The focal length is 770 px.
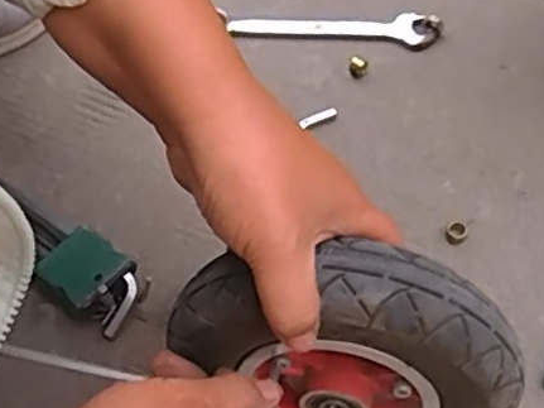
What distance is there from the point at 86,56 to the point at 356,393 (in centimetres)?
20.6

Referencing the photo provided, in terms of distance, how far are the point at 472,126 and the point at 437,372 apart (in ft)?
0.951

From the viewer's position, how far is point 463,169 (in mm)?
580

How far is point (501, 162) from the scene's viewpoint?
57.9 centimetres

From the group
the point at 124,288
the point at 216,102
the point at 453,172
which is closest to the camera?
the point at 216,102

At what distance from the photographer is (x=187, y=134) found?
31.5 cm

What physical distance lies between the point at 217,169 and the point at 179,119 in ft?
0.084

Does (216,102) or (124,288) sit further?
(124,288)

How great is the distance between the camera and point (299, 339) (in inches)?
13.09

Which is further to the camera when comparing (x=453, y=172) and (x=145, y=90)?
(x=453, y=172)

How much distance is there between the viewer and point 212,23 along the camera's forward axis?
321 millimetres

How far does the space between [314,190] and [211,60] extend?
6.9cm

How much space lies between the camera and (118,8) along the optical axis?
31.0 cm

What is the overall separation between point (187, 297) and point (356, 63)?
0.319m

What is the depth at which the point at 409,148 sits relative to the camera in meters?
0.594

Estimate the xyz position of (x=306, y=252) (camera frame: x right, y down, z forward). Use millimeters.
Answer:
(15, 21, 322)

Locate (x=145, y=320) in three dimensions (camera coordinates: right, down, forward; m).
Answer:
(-0.087, 0.082, 0.534)

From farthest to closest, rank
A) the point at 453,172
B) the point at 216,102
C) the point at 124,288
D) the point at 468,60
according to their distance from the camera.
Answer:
the point at 468,60 > the point at 453,172 > the point at 124,288 > the point at 216,102

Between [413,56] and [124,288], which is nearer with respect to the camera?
[124,288]

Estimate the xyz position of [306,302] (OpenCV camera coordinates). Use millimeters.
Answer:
(15, 42, 317)

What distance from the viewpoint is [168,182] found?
593 millimetres

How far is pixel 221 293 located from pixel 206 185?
2.47 inches

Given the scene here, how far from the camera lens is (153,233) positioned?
0.571m
